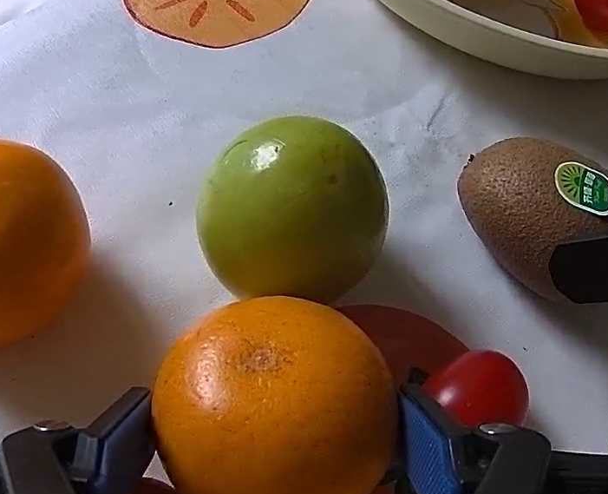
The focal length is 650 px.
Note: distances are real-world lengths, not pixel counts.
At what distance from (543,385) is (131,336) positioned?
126mm

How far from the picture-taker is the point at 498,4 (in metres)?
0.280

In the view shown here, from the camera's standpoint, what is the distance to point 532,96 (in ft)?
0.838

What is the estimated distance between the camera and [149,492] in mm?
129

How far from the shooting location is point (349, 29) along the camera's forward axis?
266 mm

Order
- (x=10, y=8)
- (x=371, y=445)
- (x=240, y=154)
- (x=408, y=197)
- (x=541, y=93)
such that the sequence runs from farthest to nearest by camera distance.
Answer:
(x=10, y=8) > (x=541, y=93) > (x=408, y=197) > (x=240, y=154) > (x=371, y=445)

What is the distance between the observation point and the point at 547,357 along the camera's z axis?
19.4cm

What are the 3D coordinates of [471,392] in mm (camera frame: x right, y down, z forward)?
(43, 37, 159)

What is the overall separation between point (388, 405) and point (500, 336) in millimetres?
77

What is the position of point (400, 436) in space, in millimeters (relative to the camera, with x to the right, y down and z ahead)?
(21, 41, 134)

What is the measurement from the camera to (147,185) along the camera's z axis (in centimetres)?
21.4

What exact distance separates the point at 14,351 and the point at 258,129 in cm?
9.7

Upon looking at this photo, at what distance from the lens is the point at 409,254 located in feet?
0.686

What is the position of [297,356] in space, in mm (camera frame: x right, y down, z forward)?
(-1, 22, 131)

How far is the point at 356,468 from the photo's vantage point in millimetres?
125

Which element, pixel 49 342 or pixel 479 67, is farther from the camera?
pixel 479 67

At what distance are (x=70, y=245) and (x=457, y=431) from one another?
0.115 meters

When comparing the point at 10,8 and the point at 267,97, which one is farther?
the point at 10,8

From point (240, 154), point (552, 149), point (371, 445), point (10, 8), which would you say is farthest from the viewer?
point (10, 8)

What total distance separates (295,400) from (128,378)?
7.3cm

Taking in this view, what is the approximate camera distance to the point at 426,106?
24.5 cm

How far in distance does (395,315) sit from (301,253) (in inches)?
1.87

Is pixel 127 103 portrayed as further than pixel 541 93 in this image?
No
